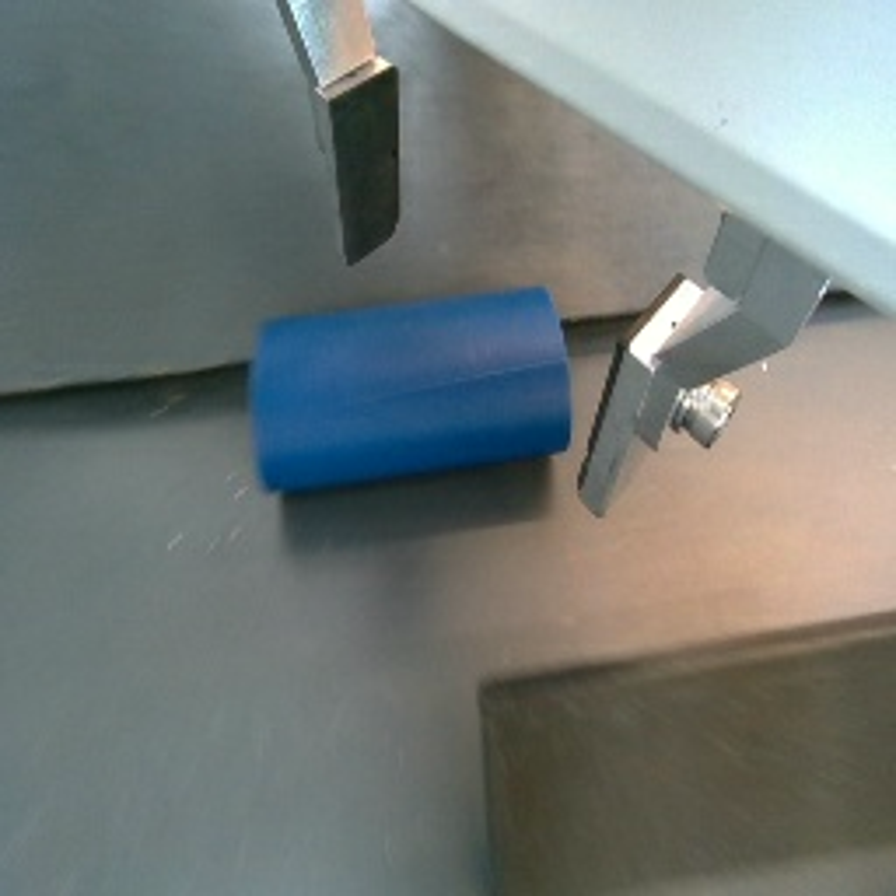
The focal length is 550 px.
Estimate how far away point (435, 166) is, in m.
0.21
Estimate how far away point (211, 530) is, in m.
0.18
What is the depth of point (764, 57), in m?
0.06
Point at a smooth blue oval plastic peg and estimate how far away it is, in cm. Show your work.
Location: (442, 383)
Edges: (254, 409), (563, 370)
Span in pixels = √((563 - 254)² + (409 - 370)²) = 311 px
Real span ≈ 9.6 cm
Distance from the camera = focal length · real span / span in pixels = 550 · 9.6 / 311 = 17.0 cm
